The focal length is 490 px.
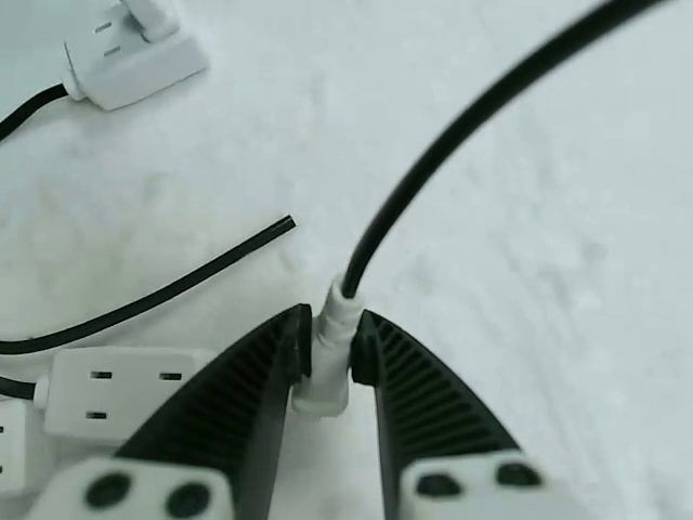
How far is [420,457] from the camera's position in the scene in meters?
0.084

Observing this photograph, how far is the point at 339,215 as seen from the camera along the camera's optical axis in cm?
17.7

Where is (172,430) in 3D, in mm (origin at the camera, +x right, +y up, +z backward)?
(-33, -30, -87)

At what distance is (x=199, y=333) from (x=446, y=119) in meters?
0.118

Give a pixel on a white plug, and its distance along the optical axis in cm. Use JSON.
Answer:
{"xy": [321, 389], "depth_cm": 13.6}

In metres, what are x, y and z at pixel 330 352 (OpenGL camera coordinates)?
(-0.007, -0.025, -0.130)

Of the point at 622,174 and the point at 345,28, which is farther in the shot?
the point at 345,28

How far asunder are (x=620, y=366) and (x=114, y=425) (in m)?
0.155

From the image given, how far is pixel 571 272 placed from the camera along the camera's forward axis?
0.164m

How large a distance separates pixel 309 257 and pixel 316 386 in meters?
0.054

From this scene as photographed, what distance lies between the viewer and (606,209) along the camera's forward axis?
0.167 metres

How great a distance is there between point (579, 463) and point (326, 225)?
112 mm

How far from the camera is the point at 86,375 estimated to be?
0.150 meters

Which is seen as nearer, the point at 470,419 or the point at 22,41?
the point at 470,419

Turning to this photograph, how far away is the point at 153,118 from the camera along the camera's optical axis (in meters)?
0.196

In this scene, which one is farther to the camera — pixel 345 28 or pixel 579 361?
pixel 345 28

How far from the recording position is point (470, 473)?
7.7 centimetres

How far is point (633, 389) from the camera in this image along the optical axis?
0.153m
